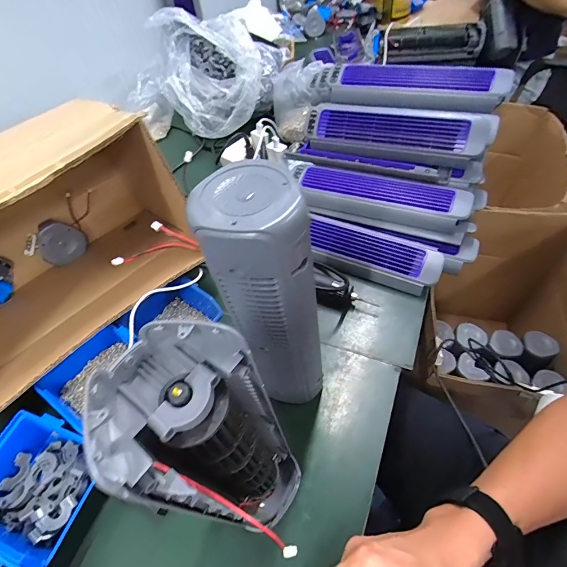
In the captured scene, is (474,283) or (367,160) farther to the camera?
(474,283)

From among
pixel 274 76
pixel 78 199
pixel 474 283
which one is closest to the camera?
pixel 78 199

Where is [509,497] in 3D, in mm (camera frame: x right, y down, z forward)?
(204, 193, 312)

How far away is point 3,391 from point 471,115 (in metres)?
0.784

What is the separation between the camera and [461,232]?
54.4 cm

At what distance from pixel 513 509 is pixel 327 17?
1.447 m

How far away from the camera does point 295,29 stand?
116.4 cm

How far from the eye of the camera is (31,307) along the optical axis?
58.5 cm

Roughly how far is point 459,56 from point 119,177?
1041mm

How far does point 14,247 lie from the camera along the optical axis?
1.985ft

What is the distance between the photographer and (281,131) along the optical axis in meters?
0.819

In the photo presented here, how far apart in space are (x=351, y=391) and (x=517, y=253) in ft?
2.973

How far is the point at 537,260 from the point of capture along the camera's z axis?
109.5 centimetres

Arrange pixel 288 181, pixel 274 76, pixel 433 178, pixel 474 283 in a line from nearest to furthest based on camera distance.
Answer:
1. pixel 288 181
2. pixel 433 178
3. pixel 274 76
4. pixel 474 283

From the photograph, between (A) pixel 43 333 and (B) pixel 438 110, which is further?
(B) pixel 438 110

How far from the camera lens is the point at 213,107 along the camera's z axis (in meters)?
0.828

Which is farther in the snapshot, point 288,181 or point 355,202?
point 355,202

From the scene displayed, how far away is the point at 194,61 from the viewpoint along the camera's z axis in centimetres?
89.1

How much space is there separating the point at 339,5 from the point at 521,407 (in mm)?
1453

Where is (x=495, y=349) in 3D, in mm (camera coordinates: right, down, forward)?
(557, 174, 906)

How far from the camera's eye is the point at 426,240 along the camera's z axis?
1.842 ft

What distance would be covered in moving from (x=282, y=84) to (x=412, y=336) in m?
0.625

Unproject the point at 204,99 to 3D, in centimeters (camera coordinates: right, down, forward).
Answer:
(-19.2, -44.9, 84.1)
